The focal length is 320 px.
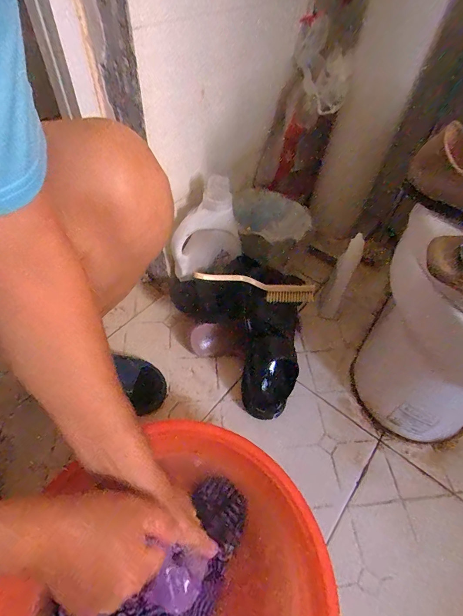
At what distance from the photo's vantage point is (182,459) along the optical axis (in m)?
0.493

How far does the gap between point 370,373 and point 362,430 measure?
11.3 centimetres

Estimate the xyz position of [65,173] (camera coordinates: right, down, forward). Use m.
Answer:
(-0.149, -0.121, 0.292)

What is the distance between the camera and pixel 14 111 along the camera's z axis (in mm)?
210

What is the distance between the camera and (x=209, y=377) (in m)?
0.694

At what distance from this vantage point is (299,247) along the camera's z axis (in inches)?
29.48

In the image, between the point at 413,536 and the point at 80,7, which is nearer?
the point at 80,7

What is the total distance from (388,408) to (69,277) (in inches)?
23.72

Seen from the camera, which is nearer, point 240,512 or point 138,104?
point 240,512

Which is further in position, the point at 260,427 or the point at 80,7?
the point at 260,427

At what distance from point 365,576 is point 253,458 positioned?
0.890ft

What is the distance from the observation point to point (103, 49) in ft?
1.606

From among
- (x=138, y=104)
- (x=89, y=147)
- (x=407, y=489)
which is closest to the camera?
(x=89, y=147)

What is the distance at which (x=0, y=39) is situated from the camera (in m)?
0.185

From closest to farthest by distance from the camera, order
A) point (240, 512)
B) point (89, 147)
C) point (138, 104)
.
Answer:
1. point (89, 147)
2. point (240, 512)
3. point (138, 104)

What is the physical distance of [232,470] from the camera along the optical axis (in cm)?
48.1

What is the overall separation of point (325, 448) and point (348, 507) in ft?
0.329

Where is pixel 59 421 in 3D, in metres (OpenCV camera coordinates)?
(-0.170, 0.112, 0.320)

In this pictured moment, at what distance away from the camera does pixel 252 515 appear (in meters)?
0.461

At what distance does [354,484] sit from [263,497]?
8.68 inches

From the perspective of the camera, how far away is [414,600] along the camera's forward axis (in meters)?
0.492

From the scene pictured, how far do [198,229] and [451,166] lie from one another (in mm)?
452

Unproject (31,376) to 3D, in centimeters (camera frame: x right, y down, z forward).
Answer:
(-19.0, 6.5, 30.9)
